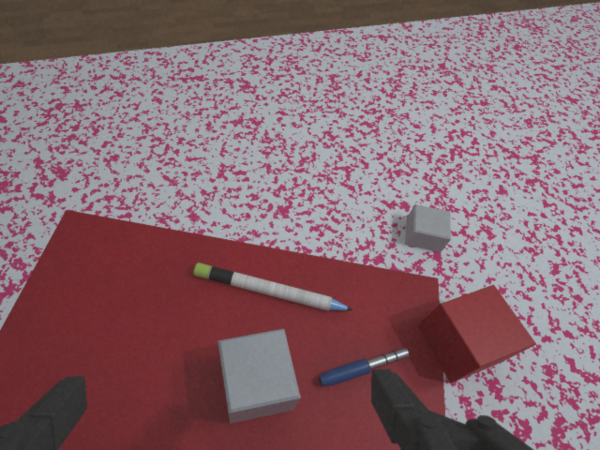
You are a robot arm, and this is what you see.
(1) Tell me the sideways distance I'd have to cover to line up with the plug. Report lengths in cm. No need to be exact.
Solution: Right by 8 centimetres.
(2) Robot, is the block @ 473,333 under 30 centimetres from your finger tips? Write 1 for yes and 0 for no.
Solution: 1
(3) Left or right of the claw is the block @ 427,228?
Solution: Right.
